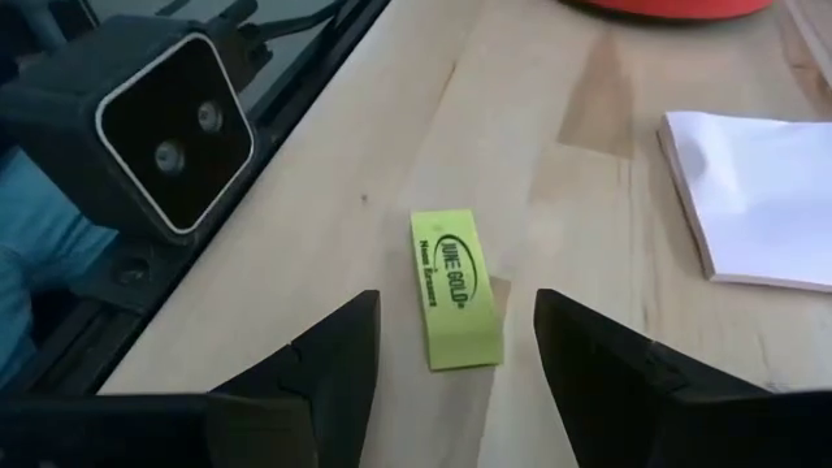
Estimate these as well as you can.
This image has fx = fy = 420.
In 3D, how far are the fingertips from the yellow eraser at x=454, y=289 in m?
around 0.012 m
